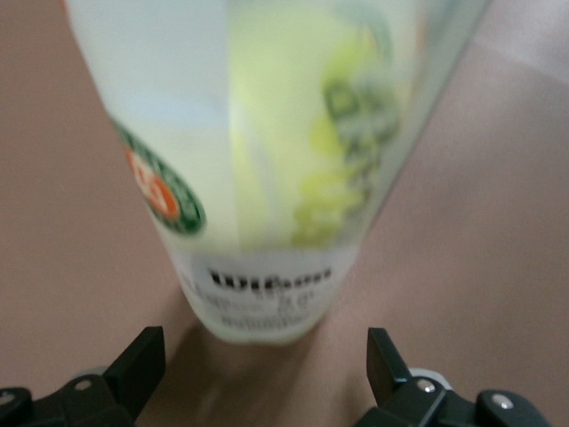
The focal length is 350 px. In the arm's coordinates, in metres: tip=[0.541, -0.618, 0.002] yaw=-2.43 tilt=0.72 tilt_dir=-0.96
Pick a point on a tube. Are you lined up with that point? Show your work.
Tube: pixel (267, 159)
Where the gripper would land if lowered vertically: (265, 347)
Error right in the picture ~ -0.002 m
Error up in the picture ~ 0.005 m
Picture right, in the arm's axes = (cos(yaw), sin(yaw)) = (cos(-2.43), sin(-2.43)) = (-0.757, -0.653)
Picture up, in the arm's axes = (-sin(yaw), cos(yaw)) = (0.653, -0.757)
Move = error right * picture right + error up * picture up = -0.002 * (-0.757, -0.653) + 0.005 * (0.653, -0.757) = (0.005, -0.002) m
New position = tip + move = (0.541, -0.618) + (0.005, -0.002) = (0.546, -0.620) m
Length of the move = sqrt(0.005**2 + (-0.002)**2) = 0.005 m
Lined up (within 0.02 m)? 0.005 < 0.02, so yes
